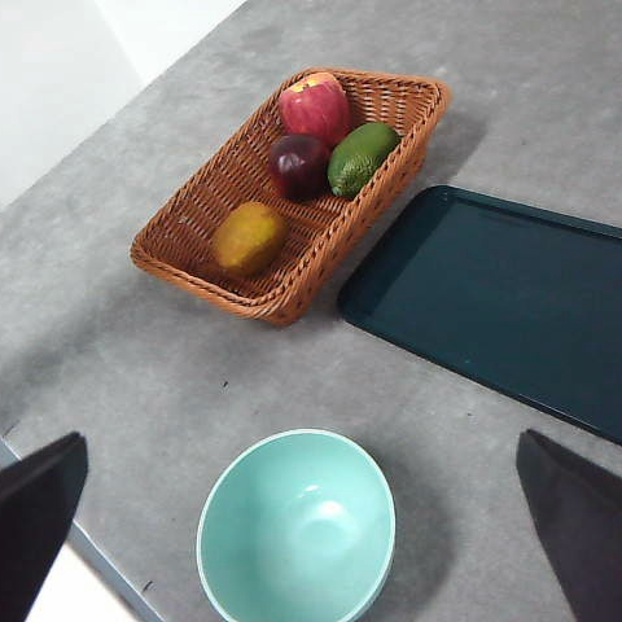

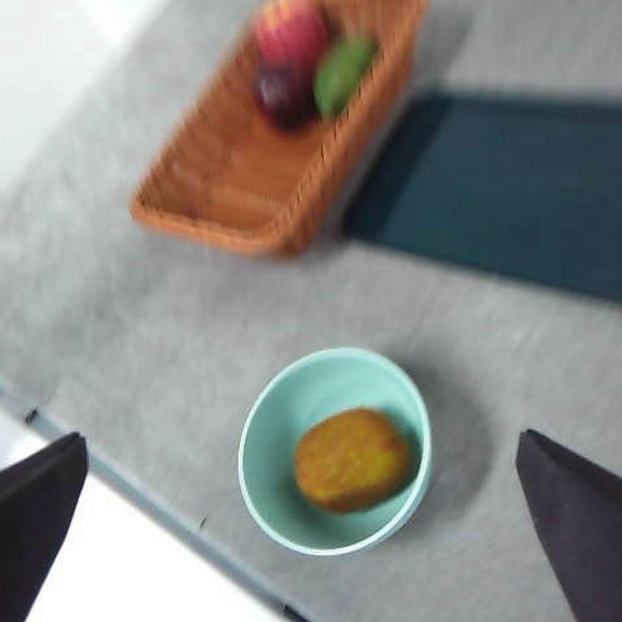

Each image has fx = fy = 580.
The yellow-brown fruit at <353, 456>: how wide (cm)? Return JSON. {"result_cm": 6.9}
